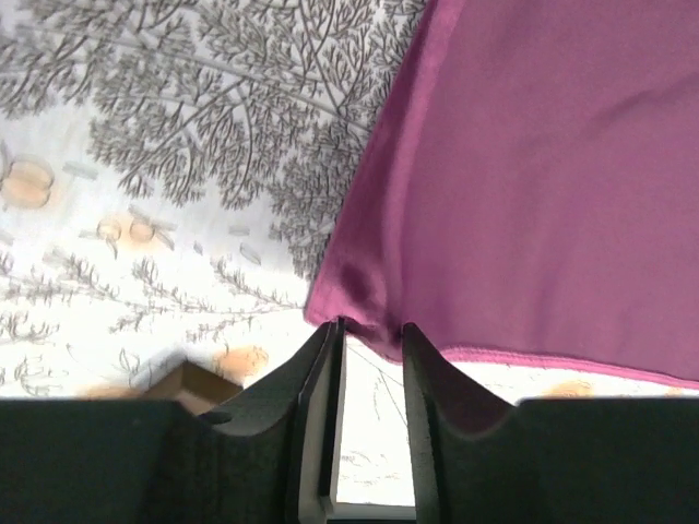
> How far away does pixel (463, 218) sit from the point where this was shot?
~16.1 cm.
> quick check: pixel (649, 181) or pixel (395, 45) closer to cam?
Pixel (395, 45).
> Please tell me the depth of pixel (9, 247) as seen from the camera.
~14.2 cm.
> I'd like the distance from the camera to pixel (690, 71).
~14.0 cm.
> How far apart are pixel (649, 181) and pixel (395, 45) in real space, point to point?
~10.9 cm.
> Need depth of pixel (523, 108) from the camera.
~13.8 cm.
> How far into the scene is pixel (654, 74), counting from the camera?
~13.8 cm.
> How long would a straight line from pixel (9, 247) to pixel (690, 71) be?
~21.3 cm.
